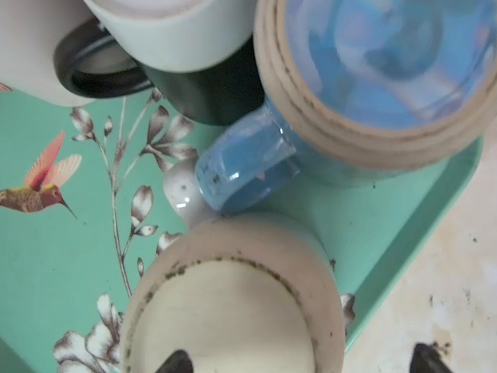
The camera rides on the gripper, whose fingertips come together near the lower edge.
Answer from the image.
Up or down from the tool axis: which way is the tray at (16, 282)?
down
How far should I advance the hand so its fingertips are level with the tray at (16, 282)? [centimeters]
10.4
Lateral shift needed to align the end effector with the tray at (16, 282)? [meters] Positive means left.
0.179
